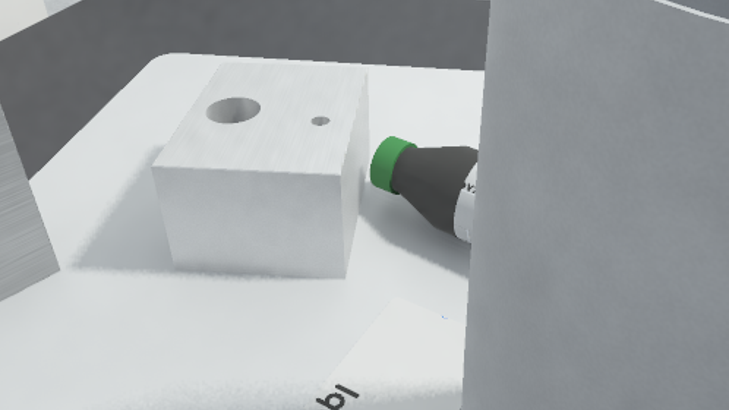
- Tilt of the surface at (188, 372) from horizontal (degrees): 0°
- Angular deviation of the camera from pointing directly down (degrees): 53°
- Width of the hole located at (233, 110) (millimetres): 28 mm
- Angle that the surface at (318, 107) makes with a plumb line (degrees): 90°
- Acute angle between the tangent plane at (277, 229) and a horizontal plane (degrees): 90°
